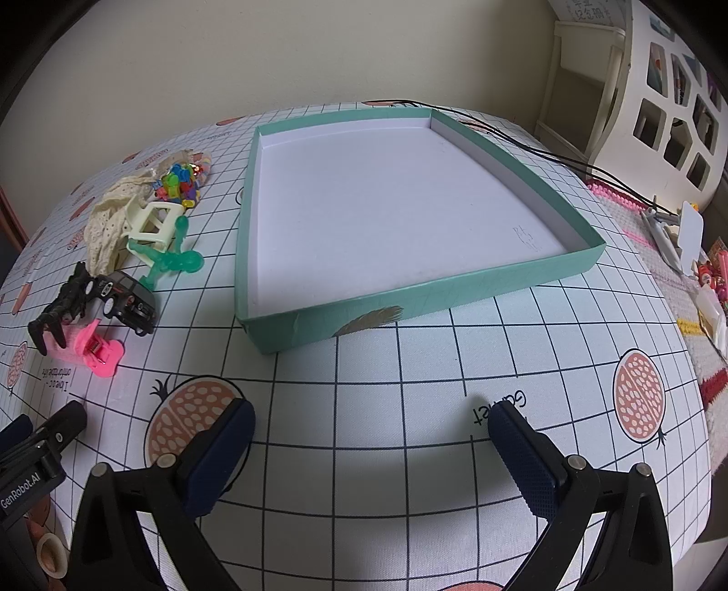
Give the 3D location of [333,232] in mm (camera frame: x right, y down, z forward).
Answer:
(-23, -58, 177)

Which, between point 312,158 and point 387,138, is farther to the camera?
point 387,138

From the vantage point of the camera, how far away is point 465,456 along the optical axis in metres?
0.104

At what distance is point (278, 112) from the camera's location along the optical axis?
0.393 meters

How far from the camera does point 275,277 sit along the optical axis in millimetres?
156

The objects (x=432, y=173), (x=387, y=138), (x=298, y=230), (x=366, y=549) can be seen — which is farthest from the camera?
(x=387, y=138)

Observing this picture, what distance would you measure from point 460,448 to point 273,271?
0.451ft

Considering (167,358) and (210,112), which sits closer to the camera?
(167,358)

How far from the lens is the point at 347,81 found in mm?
396

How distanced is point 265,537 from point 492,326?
14.9cm

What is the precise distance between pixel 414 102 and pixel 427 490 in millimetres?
543

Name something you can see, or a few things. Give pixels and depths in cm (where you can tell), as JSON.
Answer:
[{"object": "black cable", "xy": [537, 150]}, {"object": "shallow teal box", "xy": [460, 284], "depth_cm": 12.6}, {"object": "cream clip", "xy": [153, 223], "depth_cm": 15.9}, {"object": "green clip", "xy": [175, 262], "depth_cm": 15.2}]

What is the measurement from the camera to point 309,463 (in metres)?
0.103

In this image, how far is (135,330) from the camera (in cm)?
12.7

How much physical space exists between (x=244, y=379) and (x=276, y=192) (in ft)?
0.530

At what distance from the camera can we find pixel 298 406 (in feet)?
0.383

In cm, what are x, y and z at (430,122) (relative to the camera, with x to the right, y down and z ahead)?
(8.3, -27.1, 30.5)

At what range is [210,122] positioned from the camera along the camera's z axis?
0.410 metres
